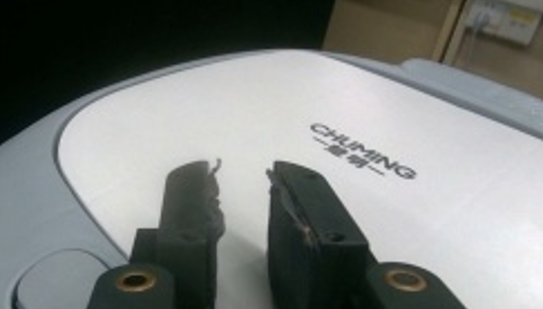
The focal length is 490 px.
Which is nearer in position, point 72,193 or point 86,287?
point 86,287

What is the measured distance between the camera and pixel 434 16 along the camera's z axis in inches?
58.35

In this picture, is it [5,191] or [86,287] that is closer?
[86,287]

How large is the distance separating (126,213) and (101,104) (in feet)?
0.256

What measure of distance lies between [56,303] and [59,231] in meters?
0.038

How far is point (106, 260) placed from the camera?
0.307 ft

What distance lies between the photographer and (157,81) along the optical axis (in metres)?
0.192

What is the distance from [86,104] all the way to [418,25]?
148.6 cm

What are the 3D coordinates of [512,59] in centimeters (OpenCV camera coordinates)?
(62.7, -25.0, 140.0)

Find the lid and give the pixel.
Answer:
(416, 204)

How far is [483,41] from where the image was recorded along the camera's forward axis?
142.7cm

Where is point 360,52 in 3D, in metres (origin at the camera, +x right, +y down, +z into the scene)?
(0.286, -0.335, 1.681)

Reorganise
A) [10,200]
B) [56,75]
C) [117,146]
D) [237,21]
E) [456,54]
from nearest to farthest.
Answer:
[10,200], [117,146], [56,75], [237,21], [456,54]

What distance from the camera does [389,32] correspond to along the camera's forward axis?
159.0 cm

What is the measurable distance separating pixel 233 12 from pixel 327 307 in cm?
128.8

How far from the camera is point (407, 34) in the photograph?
5.097 ft

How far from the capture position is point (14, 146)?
14.3cm

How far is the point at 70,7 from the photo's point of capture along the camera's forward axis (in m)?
1.061
